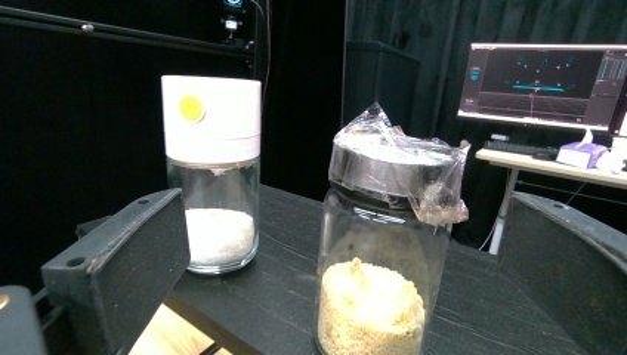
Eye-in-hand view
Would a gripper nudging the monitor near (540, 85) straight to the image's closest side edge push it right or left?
right
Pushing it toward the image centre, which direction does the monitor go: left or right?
left
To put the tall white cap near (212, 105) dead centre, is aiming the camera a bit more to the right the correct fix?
no
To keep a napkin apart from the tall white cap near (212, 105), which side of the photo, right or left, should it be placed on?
right
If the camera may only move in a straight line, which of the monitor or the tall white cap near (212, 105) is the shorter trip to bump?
the tall white cap
